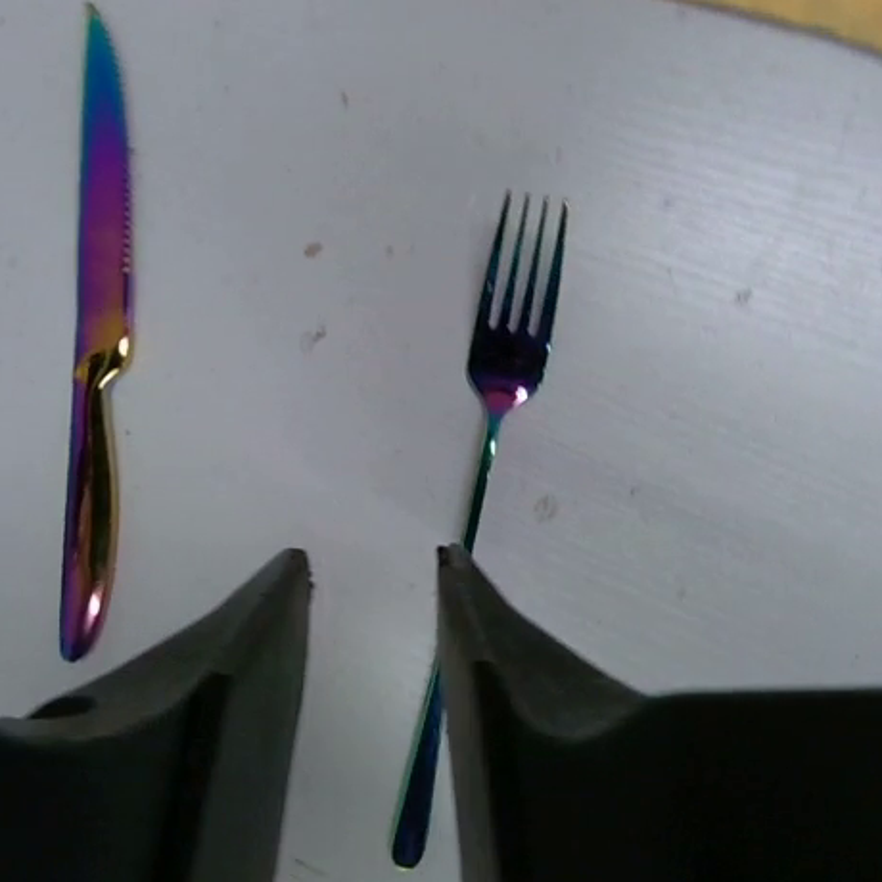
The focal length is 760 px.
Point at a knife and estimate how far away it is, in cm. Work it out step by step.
Position in the image: (102, 286)
Opposite edges: (88, 653), (114, 50)
Apparent size = √((114 − 88)² + (653 − 50)²) = 604 px
True size ≈ 20.0 cm
Distance from the camera = focal length × true size / apparent size = 760 × 20.0 / 604 = 25.2 cm
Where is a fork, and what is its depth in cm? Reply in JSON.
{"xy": [507, 355], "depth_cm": 22.8}
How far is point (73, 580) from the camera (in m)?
0.255
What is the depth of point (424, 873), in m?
0.242
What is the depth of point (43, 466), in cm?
25.8
